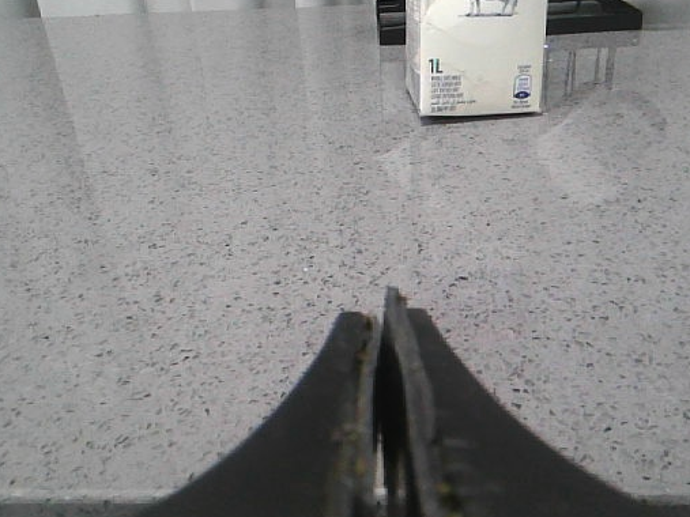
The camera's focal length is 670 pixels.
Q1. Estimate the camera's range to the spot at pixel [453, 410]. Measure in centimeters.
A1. It's 8.3 centimeters away.

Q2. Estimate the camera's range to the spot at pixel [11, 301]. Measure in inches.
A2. I'd estimate 10.6 inches.

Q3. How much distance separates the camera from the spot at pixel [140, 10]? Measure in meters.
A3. It's about 0.758 meters away.

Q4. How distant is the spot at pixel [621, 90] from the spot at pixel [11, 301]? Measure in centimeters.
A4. Roughly 36.9 centimeters.

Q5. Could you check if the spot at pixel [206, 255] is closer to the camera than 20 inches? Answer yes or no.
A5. yes

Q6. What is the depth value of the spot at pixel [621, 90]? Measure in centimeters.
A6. The camera is 42.4 centimeters from the spot at pixel [621, 90].

